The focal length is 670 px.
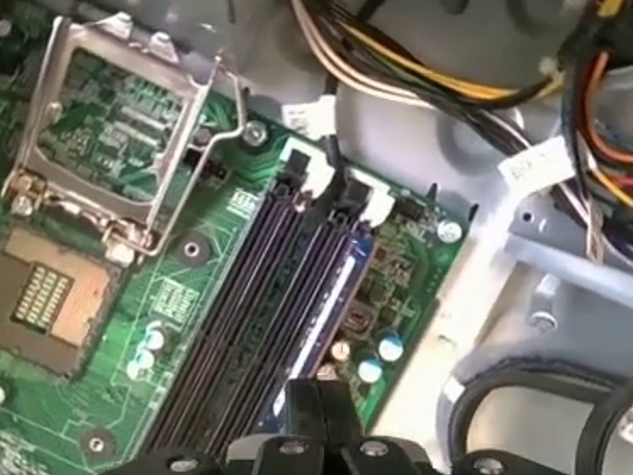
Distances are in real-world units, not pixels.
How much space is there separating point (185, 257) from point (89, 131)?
0.05 meters

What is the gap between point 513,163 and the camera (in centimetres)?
20.4

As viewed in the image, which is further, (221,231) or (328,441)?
(221,231)

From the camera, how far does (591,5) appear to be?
0.743ft

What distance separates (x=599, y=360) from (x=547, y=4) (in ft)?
0.42

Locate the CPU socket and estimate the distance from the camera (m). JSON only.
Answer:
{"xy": [92, 167], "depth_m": 0.212}

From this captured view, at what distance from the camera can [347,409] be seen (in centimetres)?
14.5

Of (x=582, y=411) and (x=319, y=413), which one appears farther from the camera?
(x=582, y=411)

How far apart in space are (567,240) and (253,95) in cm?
11.8

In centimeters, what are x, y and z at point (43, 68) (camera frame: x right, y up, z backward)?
(-7.9, 4.9, -18.6)

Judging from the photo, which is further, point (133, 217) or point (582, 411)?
point (582, 411)

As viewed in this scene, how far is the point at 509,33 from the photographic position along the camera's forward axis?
0.23m

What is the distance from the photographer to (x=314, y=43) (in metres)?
0.21

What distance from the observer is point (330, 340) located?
21.0cm

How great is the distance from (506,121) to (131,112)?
0.408 ft

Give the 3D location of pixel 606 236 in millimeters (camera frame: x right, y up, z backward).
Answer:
(91, 0, -216)

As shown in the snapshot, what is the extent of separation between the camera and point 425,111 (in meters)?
0.23

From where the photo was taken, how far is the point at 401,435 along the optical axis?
0.25 metres
